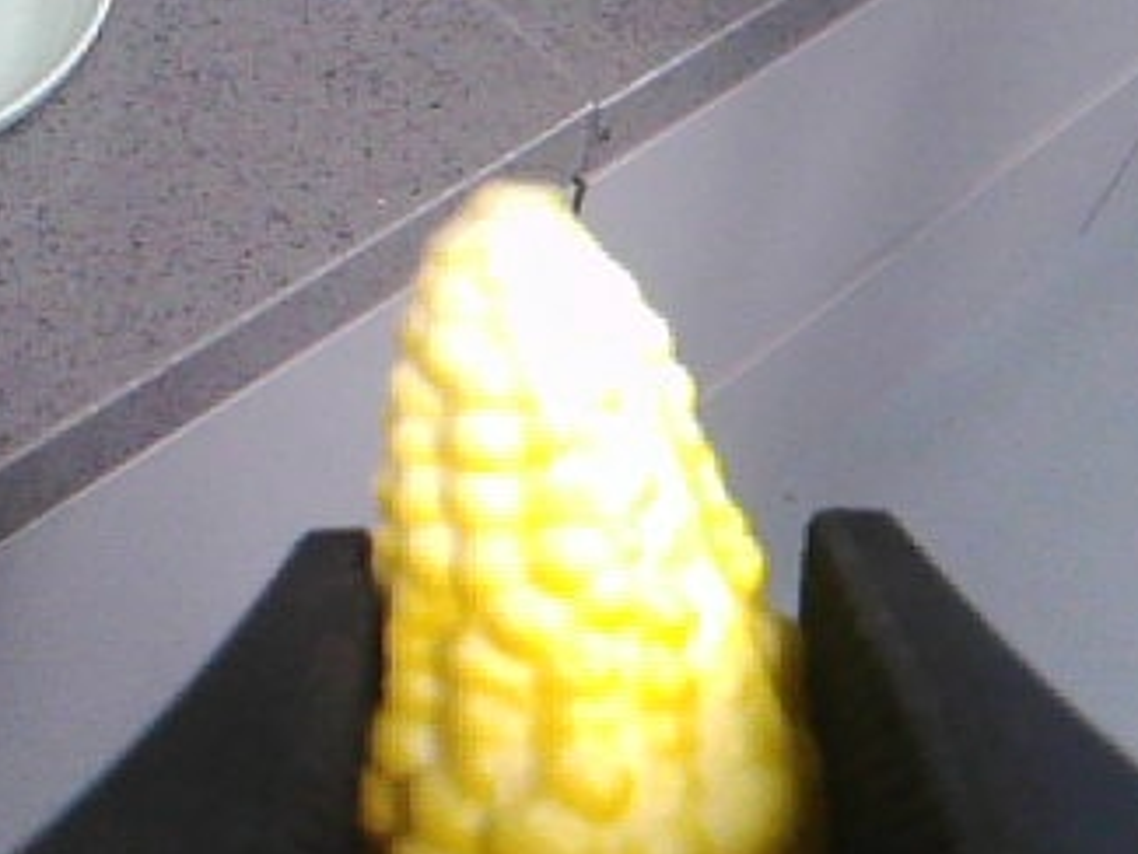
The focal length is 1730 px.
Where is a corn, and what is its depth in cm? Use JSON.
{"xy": [597, 852], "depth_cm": 8.5}
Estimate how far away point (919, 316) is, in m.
1.358
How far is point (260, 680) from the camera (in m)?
0.093
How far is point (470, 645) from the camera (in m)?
0.095
